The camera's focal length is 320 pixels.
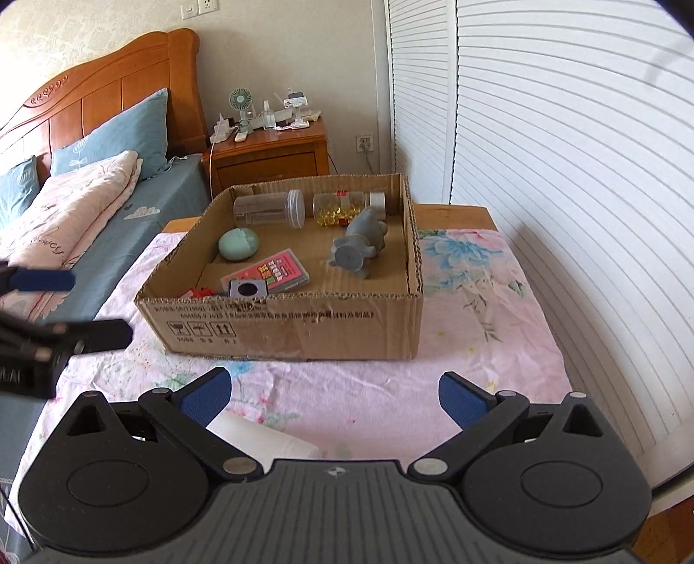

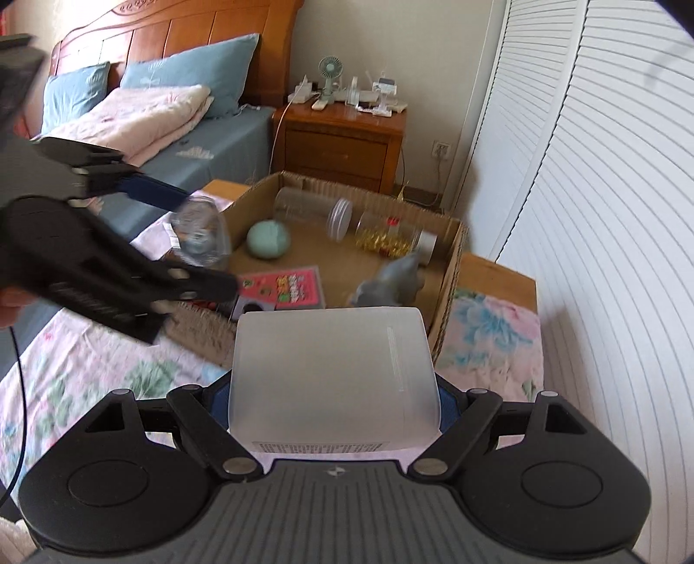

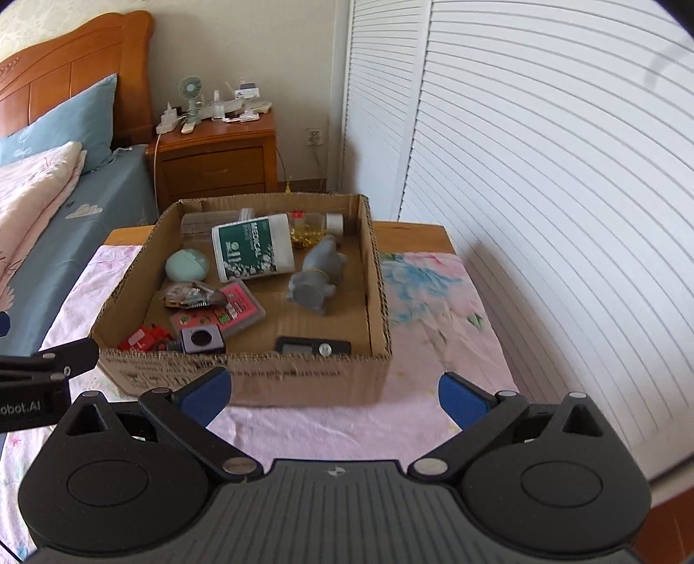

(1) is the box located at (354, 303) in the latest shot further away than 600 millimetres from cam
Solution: no
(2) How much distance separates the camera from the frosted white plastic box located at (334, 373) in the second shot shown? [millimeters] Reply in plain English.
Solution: The distance between the lens and the frosted white plastic box located at (334, 373) in the second shot shown is 112 millimetres.
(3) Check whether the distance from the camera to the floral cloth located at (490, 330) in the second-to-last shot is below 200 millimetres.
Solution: no
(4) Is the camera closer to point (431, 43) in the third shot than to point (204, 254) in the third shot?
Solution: no
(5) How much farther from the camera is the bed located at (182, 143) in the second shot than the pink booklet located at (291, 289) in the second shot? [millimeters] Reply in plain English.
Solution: The bed located at (182, 143) in the second shot is more remote from the camera than the pink booklet located at (291, 289) in the second shot by 535 millimetres.
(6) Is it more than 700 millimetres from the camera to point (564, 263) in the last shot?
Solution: no
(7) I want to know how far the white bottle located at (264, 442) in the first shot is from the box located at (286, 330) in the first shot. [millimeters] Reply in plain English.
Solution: The real-world distance between the white bottle located at (264, 442) in the first shot and the box located at (286, 330) in the first shot is approximately 93 millimetres.
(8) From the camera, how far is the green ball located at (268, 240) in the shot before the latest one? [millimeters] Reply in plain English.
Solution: The depth at the green ball located at (268, 240) in the shot before the latest one is 358 millimetres.
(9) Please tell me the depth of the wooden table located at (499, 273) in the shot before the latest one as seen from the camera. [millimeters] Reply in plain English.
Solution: Looking through the camera, the wooden table located at (499, 273) in the shot before the latest one is about 411 millimetres away.
